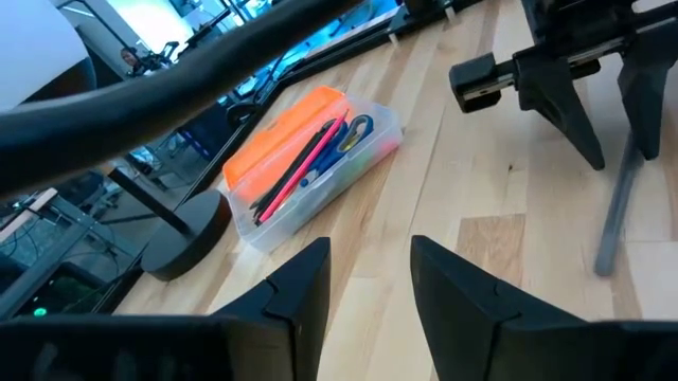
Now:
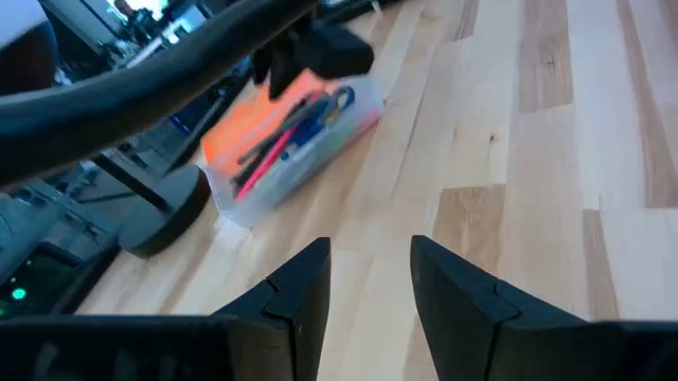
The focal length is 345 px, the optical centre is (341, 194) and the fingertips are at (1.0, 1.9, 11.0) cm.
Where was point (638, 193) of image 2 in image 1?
[663, 226]
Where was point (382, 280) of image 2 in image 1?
[402, 309]
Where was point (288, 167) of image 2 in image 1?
[308, 194]
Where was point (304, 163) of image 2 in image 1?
[323, 190]
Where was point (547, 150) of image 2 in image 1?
[567, 181]
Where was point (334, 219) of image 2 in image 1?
[353, 246]
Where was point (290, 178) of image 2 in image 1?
[310, 204]
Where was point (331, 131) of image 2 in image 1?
[349, 159]
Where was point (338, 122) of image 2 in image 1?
[357, 150]
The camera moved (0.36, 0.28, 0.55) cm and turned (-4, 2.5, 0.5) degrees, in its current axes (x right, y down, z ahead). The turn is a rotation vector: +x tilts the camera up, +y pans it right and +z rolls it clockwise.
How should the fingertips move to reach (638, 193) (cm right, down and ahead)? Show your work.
Same point in image 1: (663, 226)
Lens distortion: small
Without the rotation = (663, 226) rotated by (4, -2.5, -0.5) degrees = (635, 198)
Parallax in y = 198 - 193 = 5 px, too small to triangulate
Depth by eye ≈ 19.4 cm
Right of the camera ≈ 17.0 cm
Down from the camera ≈ -0.1 cm
From the fingertips = (right, down, depth) - fingertips = (17.0, -0.1, 19.4) - (1.0, 1.9, 11.0) = (16.0, -2.0, 8.4) cm
Between the fingers? no
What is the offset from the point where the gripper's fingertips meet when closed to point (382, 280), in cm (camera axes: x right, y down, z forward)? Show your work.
Same point in image 1: (402, 309)
Lens distortion: small
Without the rotation = (402, 309) rotated by (4, -2.5, -0.5) degrees = (386, 282)
Parallax in x = 386 - 382 = 4 px, too small to triangulate
Depth by eye ≈ 24.6 cm
Right of the camera = (x - centre x) * depth / focal length = (382 - 341) * 24.6 / 345 = 2.9 cm
Down from the camera = (y - centre y) * depth / focal length = (280 - 194) * 24.6 / 345 = 6.1 cm
From the fingertips = (right, down, depth) - fingertips = (2.9, 6.1, 24.6) - (1.0, 1.9, 11.0) = (1.9, 4.2, 13.6) cm
Between the fingers? no
